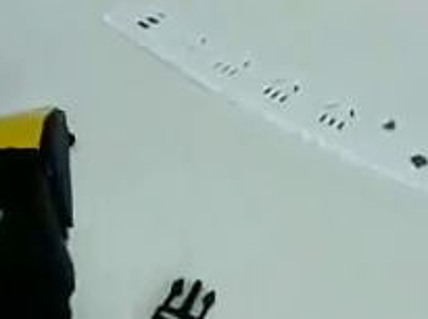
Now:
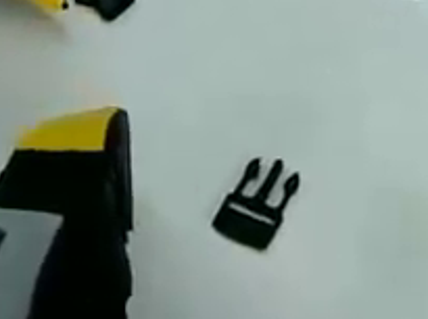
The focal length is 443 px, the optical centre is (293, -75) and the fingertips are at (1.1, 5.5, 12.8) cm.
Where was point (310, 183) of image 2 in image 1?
[224, 299]
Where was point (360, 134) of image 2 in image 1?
[269, 261]
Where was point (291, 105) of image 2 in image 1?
[209, 236]
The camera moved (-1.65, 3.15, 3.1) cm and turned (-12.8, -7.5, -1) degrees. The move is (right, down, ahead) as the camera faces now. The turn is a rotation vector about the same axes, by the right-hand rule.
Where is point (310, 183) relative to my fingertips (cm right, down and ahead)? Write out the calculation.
Match in image 1: (224, 299)
Lens distortion: too large to triangulate
Depth by eye ≈ 13.3 cm
Right of the camera ≈ 0.6 cm
Down from the camera ≈ 8.8 cm
Offset = (right, down, depth) - fingertips = (0.6, 8.8, 13.3) - (1.1, 5.5, 12.8) = (-0.5, 3.3, 0.5) cm
Between the fingers? no
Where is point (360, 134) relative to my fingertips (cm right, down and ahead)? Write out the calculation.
Match in image 1: (269, 261)
Lens distortion: too large to triangulate
Depth by eye ≈ 15.1 cm
Right of the camera ≈ 2.5 cm
Down from the camera ≈ 7.8 cm
Offset = (right, down, depth) - fingertips = (2.5, 7.8, 15.1) - (1.1, 5.5, 12.8) = (1.4, 2.3, 2.3) cm
Between the fingers? no
